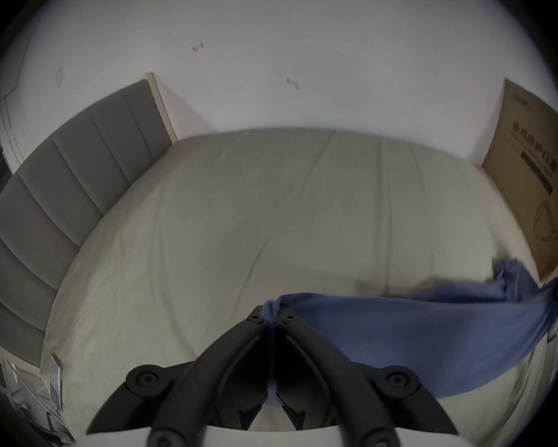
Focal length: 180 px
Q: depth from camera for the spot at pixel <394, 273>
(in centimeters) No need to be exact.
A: Seen from the camera, the spot at pixel <394, 273> lies at a depth of 22 cm.
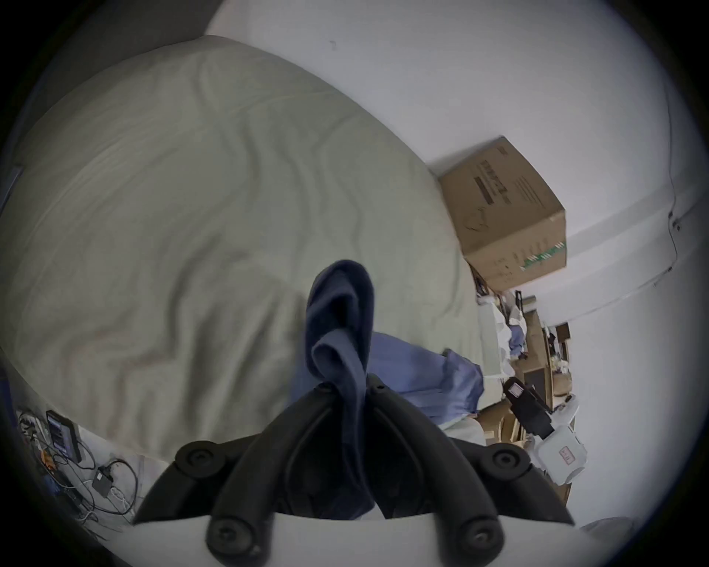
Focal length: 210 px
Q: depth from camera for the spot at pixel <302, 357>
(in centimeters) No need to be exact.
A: Seen from the camera, the spot at pixel <302, 357> lies at a depth of 23 cm.
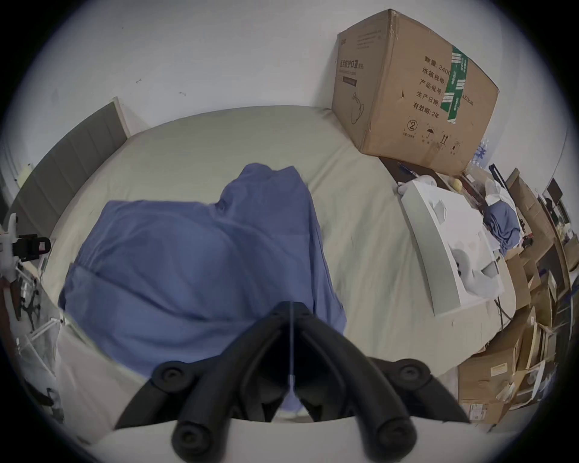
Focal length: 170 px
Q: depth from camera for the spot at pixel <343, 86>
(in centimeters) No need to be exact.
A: Seen from the camera, the spot at pixel <343, 86> lies at a depth of 60 cm.
